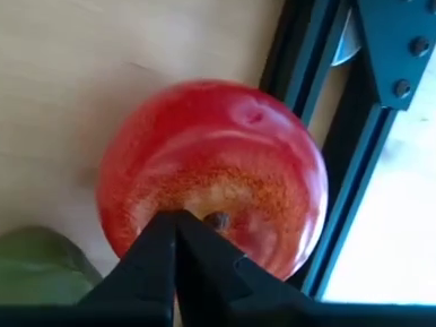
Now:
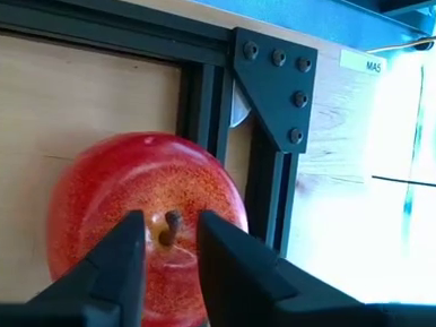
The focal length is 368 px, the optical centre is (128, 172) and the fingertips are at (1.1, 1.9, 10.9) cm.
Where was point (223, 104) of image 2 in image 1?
[330, 37]
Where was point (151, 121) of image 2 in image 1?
[242, 46]
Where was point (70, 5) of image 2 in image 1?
out of view
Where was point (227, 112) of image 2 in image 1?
[333, 47]
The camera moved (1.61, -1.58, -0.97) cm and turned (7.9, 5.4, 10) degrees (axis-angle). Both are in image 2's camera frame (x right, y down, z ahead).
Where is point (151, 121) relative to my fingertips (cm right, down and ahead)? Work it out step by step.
Match in image 1: (242, 46)
Lens distortion: small
Corrected for the turn = (242, 46) rotated by (-7.9, -5.4, -10) degrees = (184, 89)
Parallax in x = 184 - 151 = 33 px
Pixels from centre = 184 - 128 = 56 px
Depth = (focal length * move right - pixels from centre * move ahead) / parallax = (368 * 1.61 - 56 * (-0.97)) / 33 = (592.48 - (-54.32)) / 33 = 646.8 / 33 = 19.6 cm
Right of the camera = (x - centre x) * depth / focal length = (151 - 128) * 19.6 / 368 = 1.2 cm
Down from the camera = (y - centre y) * depth / focal length = (121 - 172) * 19.6 / 368 = -2.7 cm
From the fingertips = (right, down, depth) - fingertips = (1.2, -2.7, 19.6) - (1.1, 1.9, 10.9) = (0.1, -4.6, 8.7) cm
If I closed now, would that point be between the fingertips? no
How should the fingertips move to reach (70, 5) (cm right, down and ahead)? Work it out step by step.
Match in image 1: out of view, so can't triangulate
Estimated depth ≈ 15.2 cm
Right of the camera = (x - centre x) * depth / focal length = (70 - 128) * 15.2 / 368 = -2.4 cm
Down from the camera = (y - centre y) * depth / focal length = (5 - 172) * 15.2 / 368 = -6.9 cm
From the fingertips = (right, down, depth) - fingertips = (-2.4, -6.9, 15.2) - (1.1, 1.9, 10.9) = (-3.5, -8.8, 4.3) cm
If I closed now, would that point be between the fingertips? no
